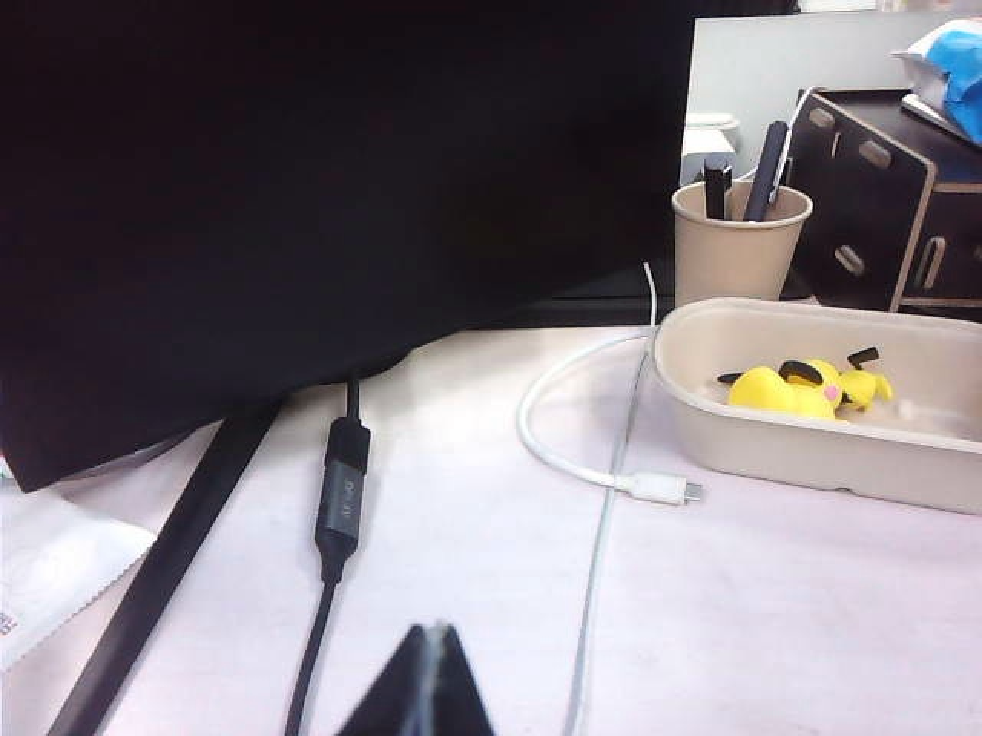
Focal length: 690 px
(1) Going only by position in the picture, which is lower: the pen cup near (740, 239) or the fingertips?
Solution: the fingertips
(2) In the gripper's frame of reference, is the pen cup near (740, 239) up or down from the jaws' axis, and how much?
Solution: 1.6 in down
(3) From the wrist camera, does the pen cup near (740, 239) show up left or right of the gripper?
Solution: right
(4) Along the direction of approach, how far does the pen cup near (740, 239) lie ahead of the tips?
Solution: 11.6 in
